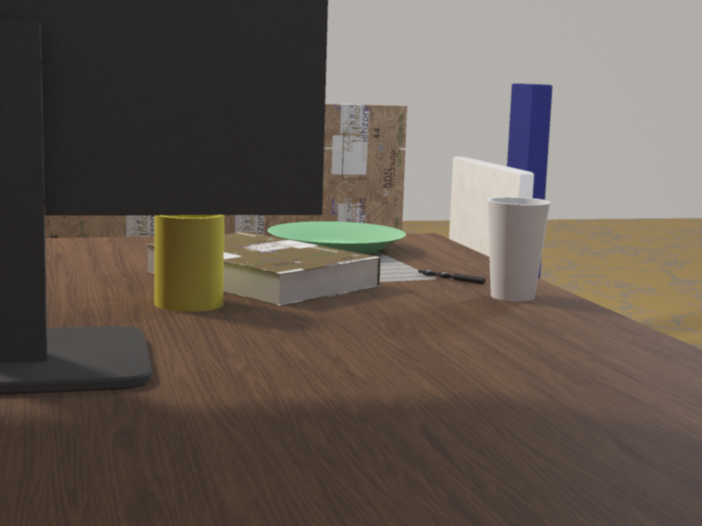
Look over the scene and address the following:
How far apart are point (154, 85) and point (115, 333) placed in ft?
0.77

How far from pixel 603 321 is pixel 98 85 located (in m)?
0.57

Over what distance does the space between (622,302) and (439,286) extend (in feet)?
9.84

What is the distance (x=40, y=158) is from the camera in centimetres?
82.6

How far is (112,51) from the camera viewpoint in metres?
0.85

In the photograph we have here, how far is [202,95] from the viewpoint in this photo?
34.38 inches

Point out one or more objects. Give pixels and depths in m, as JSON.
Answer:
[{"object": "mug", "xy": [189, 262], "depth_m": 1.078}]

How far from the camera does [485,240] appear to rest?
2760mm

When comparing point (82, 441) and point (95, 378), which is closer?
point (82, 441)

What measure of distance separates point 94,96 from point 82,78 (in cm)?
1.6

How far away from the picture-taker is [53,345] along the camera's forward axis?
2.966 feet

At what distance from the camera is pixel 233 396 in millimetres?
815

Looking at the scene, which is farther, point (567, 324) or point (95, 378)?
point (567, 324)

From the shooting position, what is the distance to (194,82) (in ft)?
2.85

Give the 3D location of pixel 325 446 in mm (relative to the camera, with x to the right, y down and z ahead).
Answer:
(-18, 124, 713)

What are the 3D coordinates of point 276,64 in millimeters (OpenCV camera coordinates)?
(-63, -166, 883)

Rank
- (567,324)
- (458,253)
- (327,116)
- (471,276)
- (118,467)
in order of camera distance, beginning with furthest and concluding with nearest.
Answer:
(327,116)
(458,253)
(471,276)
(567,324)
(118,467)

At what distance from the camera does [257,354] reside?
0.93 metres
